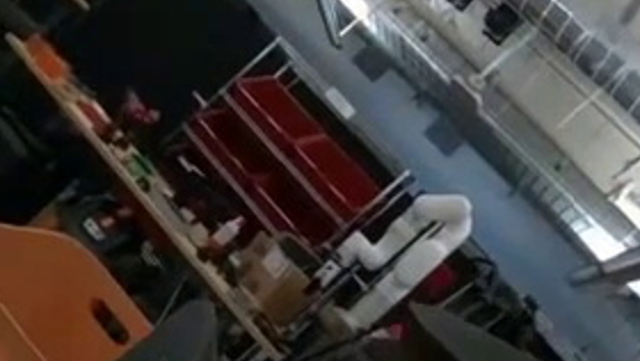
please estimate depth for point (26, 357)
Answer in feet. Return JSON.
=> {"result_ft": 1.6}
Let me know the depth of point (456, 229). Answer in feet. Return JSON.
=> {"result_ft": 9.3}
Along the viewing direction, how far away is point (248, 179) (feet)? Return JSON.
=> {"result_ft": 13.0}
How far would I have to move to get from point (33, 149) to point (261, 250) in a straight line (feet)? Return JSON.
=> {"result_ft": 3.5}
